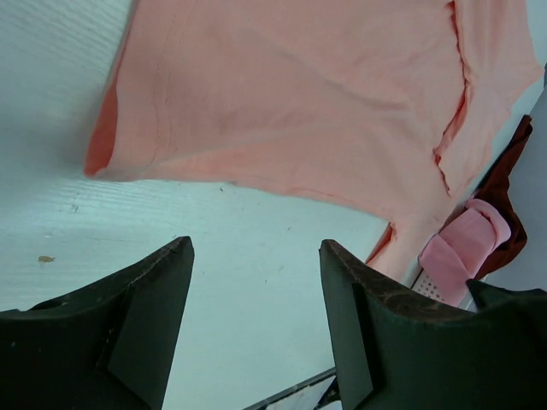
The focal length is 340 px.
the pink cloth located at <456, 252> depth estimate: 63.3 centimeters.
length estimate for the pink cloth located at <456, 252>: 19.1 centimeters.
